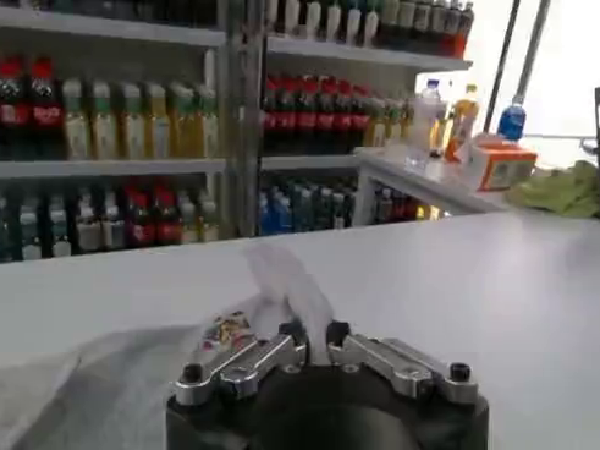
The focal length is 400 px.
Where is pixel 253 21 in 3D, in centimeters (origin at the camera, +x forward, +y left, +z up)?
(103.8, 12.0, 52.3)

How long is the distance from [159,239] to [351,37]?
905mm

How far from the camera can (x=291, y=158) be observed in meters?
1.345

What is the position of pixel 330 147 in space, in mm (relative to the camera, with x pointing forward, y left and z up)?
(1424, -106, 272)

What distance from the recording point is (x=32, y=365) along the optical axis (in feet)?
0.929

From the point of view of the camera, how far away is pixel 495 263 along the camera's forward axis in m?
0.552

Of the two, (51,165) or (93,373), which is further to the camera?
(51,165)

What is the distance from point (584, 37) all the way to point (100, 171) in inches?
106.50

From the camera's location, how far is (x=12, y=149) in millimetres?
1017

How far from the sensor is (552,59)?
2.458 meters

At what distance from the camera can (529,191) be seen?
2.700ft

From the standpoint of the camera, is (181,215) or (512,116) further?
(181,215)

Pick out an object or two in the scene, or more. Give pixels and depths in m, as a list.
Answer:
- grey T-shirt (82,384): 0.258 m

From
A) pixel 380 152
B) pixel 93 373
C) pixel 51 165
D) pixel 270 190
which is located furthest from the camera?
pixel 270 190

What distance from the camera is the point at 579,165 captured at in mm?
839

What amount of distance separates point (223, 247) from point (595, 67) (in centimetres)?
280.2

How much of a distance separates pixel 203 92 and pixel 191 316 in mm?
965

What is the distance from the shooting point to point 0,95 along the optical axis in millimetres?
968
